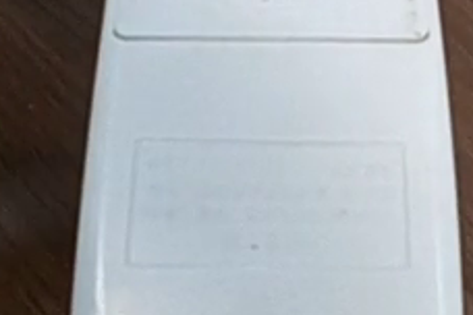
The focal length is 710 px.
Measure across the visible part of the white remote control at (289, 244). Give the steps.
Actual size ≈ 5.0 cm
Edge pixels: (79, 244), (457, 244)
Apparent size = 457 - 79 = 378 px
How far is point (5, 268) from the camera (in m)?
0.185
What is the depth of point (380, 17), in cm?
10.4
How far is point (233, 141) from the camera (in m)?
0.096
